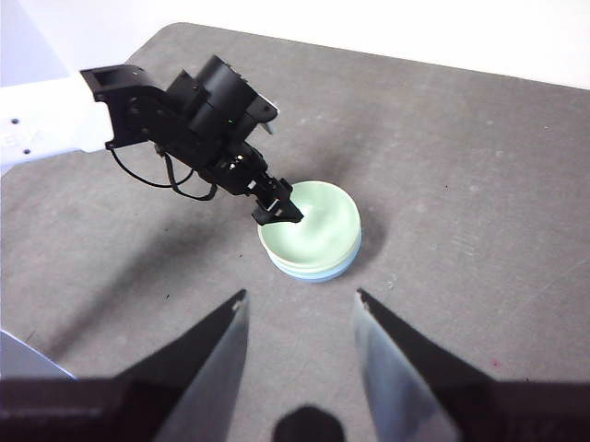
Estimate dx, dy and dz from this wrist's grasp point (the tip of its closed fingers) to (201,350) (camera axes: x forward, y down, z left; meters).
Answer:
(-0.045, 0.002, 0.021)

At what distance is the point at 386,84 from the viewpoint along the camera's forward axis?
0.803 metres

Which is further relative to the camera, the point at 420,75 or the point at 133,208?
the point at 420,75

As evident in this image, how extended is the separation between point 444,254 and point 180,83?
407 millimetres

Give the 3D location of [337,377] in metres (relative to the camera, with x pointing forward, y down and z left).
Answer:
(0.516, 0.195, -0.044)

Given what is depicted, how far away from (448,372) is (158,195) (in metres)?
0.708

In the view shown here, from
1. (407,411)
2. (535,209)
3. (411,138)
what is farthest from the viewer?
(411,138)

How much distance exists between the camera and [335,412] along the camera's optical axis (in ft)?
1.622

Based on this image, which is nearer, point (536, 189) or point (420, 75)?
point (536, 189)

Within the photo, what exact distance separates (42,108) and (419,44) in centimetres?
68.4

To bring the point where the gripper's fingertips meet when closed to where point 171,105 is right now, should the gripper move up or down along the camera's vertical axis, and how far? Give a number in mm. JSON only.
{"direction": "up", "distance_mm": 135}

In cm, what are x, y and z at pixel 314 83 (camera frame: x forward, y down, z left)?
(83.6, -27.5, -2.5)

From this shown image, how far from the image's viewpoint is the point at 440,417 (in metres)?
0.072

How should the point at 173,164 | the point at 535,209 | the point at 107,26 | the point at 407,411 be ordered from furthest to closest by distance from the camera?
the point at 107,26
the point at 173,164
the point at 535,209
the point at 407,411

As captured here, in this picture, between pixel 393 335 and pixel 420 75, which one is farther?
pixel 420 75

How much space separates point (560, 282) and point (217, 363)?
568 millimetres

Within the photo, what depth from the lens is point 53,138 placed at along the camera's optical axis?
1.148 ft

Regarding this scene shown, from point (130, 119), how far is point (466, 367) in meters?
0.365

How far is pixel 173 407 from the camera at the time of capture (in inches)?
2.77

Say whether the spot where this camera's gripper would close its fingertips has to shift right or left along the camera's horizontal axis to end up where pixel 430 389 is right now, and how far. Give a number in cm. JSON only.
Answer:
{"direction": "right", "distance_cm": 2.4}

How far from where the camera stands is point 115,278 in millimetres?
643

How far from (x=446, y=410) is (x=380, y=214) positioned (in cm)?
57.8

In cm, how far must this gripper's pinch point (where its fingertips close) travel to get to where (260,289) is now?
47.3

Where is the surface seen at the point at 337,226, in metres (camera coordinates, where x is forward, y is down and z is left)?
(0.578, 0.009, -0.049)

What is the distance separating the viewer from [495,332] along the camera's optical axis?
0.515 metres

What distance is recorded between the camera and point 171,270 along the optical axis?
2.090ft

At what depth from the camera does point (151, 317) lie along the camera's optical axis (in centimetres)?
59.8
